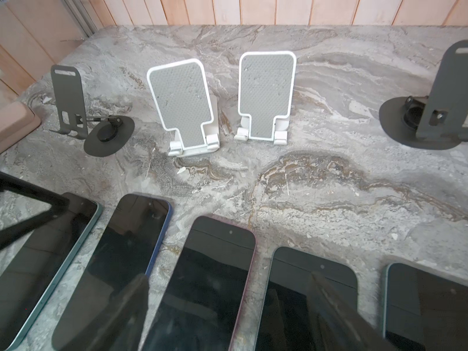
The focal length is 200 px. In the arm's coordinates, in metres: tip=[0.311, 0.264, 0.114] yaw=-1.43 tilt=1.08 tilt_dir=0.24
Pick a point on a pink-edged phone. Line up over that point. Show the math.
Pink-edged phone: pixel (212, 273)
Going straight down, the gripper lands at: (244, 298)
Gap right in the picture: about -0.030 m
Gap up in the picture: about 0.019 m
Picture right, in the arm's axes = (cos(yaw), sin(yaw)) = (cos(-1.43), sin(-1.43)) = (0.140, -0.990)
Picture up, in the arm's axes = (-sin(yaw), cos(yaw)) = (0.990, 0.140)
Move = gap right * picture right + gap up * picture up = -0.030 * (0.140, -0.990) + 0.019 * (0.990, 0.140) = (0.015, 0.032) m
Goal = tip + move = (0.311, 0.264) + (0.015, 0.032) = (0.326, 0.296) m
Distance to move = sqrt(0.015^2 + 0.032^2) = 0.035 m
Lined up before moving (within 0.02 m)? 0.035 >= 0.02, so no
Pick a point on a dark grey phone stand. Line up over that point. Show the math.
Dark grey phone stand: pixel (69, 97)
Going straight down, the gripper lands at: (244, 298)
Gap right in the picture: about -0.207 m
Gap up in the picture: about 0.209 m
Picture right, in the arm's axes = (cos(yaw), sin(yaw)) = (cos(-1.43), sin(-1.43)) = (0.140, -0.990)
Picture up, in the arm's axes = (-sin(yaw), cos(yaw)) = (0.990, 0.140)
Move = gap right * picture right + gap up * picture up = -0.207 * (0.140, -0.990) + 0.209 * (0.990, 0.140) = (0.178, 0.234) m
Goal = tip + move = (0.311, 0.264) + (0.178, 0.234) = (0.489, 0.498) m
Distance to move = sqrt(0.178^2 + 0.234^2) = 0.294 m
Lined up before moving (within 0.02 m)? 0.294 >= 0.02, so no
